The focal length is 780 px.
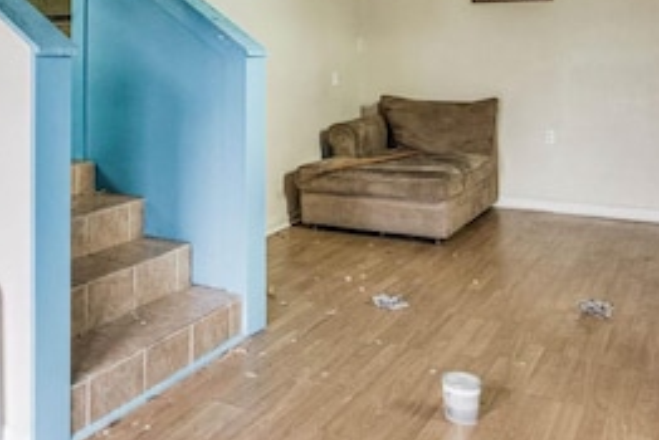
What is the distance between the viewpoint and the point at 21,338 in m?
2.11

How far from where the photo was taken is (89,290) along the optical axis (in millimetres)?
2706

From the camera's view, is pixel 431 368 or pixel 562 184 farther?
pixel 562 184

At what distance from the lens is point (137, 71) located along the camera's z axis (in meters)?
3.32

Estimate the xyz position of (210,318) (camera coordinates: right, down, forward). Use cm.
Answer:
(-46, 36, 301)

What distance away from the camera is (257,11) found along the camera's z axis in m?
4.82

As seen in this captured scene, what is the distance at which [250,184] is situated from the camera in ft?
10.5

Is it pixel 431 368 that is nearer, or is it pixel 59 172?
pixel 59 172

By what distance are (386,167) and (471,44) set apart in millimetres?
1599

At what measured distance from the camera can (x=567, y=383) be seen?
314 cm

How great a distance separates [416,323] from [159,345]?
4.36ft

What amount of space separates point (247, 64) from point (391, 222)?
2257mm

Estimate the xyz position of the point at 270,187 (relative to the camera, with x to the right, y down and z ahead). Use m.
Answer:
(-0.40, -0.22, 5.15)

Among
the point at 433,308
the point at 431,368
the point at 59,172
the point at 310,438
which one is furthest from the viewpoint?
the point at 433,308

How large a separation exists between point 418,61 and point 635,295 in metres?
2.77

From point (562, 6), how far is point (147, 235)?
4014 mm

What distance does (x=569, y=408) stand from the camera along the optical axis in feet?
9.60

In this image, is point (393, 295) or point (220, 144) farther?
point (393, 295)

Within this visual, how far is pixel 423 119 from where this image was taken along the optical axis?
6.18 meters

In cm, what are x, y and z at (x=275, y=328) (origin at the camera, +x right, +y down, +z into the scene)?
(-25, 45, 347)

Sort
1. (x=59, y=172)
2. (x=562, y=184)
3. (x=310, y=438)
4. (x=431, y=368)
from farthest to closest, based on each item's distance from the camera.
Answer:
(x=562, y=184)
(x=431, y=368)
(x=310, y=438)
(x=59, y=172)

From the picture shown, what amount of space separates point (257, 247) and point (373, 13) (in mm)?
3714

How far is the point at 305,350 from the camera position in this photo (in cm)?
325
